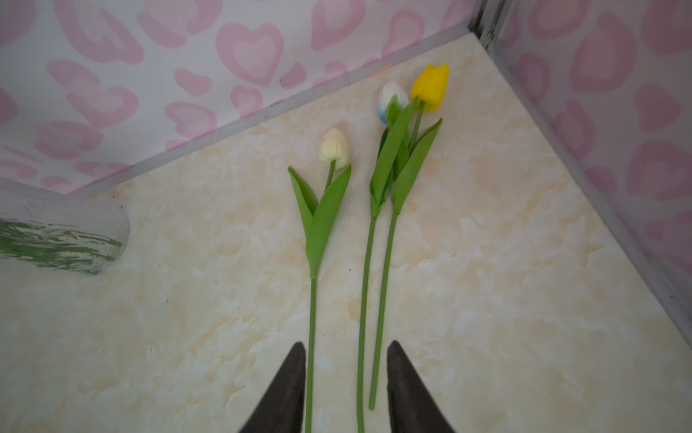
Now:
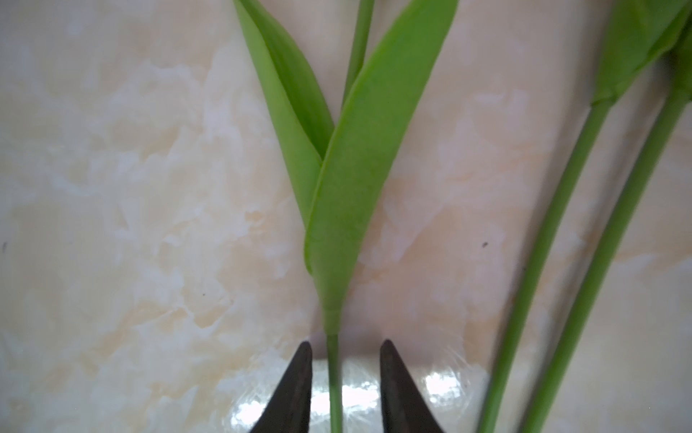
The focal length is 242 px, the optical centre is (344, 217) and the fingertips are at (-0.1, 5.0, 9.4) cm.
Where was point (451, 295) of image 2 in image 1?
[341, 292]
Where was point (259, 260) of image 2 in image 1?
[268, 289]
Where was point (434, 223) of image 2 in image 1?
[332, 263]
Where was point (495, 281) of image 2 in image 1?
[355, 284]
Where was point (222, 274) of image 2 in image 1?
[254, 298]
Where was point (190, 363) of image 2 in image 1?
[238, 341]
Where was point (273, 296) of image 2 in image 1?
[273, 304]
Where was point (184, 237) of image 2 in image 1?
[240, 285]
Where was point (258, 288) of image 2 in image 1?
[267, 301]
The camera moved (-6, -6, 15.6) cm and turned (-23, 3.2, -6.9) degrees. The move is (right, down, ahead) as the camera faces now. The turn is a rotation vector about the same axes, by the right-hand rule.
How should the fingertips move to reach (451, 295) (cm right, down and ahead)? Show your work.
Same point in image 1: (341, 292)
Lens distortion: small
With the camera's turn undone = (341, 292) rotated by (23, -3.2, 6.9) degrees = (325, 191)
Disparity in x = 325 - 451 = -126 px
Pixels from centre = 325 - 344 = -19 px
Depth = (focal length · move right - pixels from centre · move ahead) / disparity = (242 · (-6) - (-19) · 15.6) / (-126) = (-1452 - (-296.4)) / (-126) = -1155.6 / (-126) = 9.2 cm
Right of the camera ≈ 4.0 cm
Down from the camera ≈ 2.7 cm
Offset = (right, down, depth) - fingertips = (4.0, 2.7, 9.2) - (-0.1, 5.0, 9.4) = (4.1, -2.3, -0.2) cm
Is that point where the fingertips would close? no
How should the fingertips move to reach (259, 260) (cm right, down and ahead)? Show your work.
Same point in image 1: (268, 289)
Lens distortion: small, but non-square pixels can throw off triangulation
Depth by eye ≈ 9.9 cm
Right of the camera ≈ -3.5 cm
Down from the camera ≈ 1.6 cm
Offset = (right, down, depth) - fingertips = (-3.5, 1.6, 9.9) - (-0.1, 5.0, 9.4) = (-3.4, -3.4, 0.5) cm
Is that point where the fingertips would close? no
